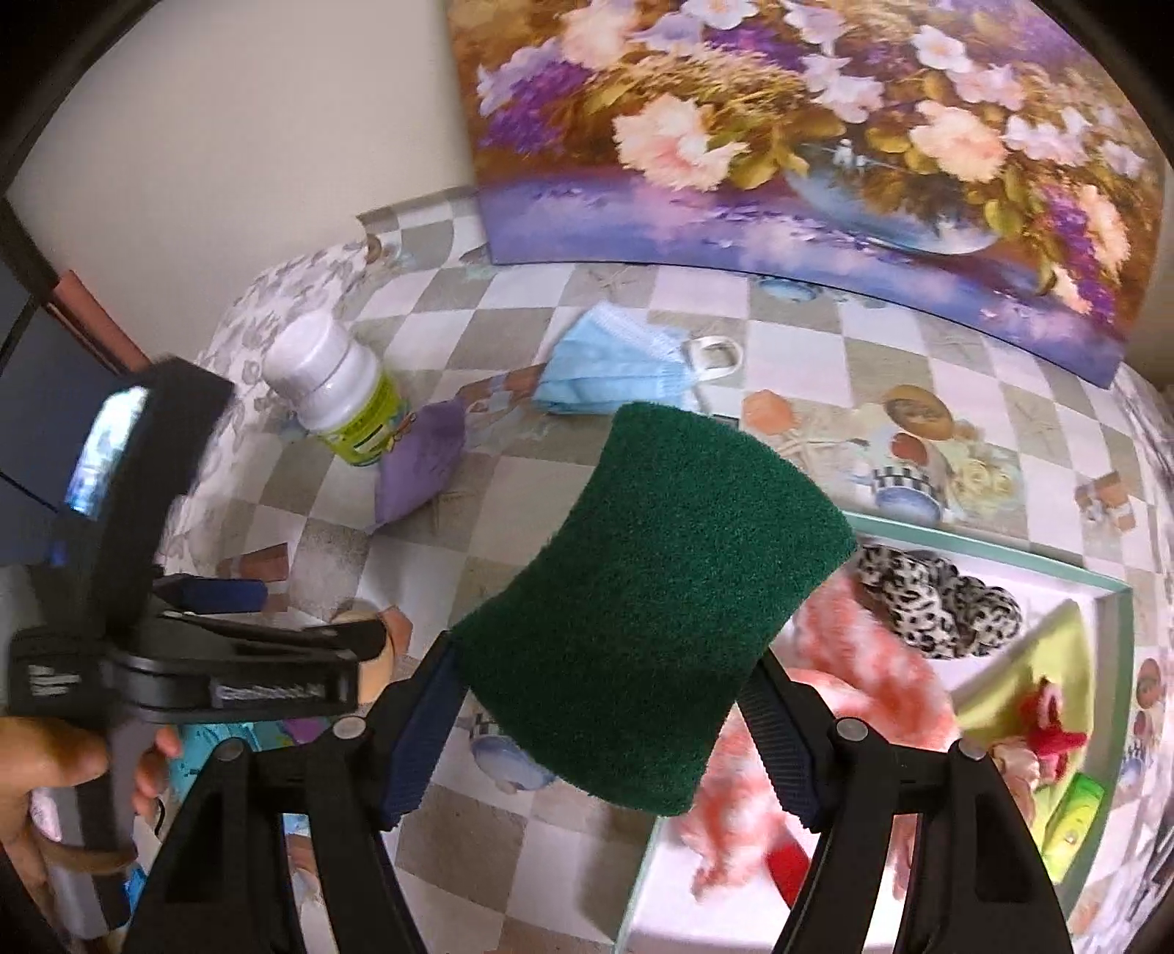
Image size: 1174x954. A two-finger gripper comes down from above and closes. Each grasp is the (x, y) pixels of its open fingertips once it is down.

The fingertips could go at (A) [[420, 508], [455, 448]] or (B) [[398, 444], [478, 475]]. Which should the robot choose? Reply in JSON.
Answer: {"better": "B", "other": "too_narrow"}

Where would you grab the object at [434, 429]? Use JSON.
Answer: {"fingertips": [[383, 539], [471, 409]]}

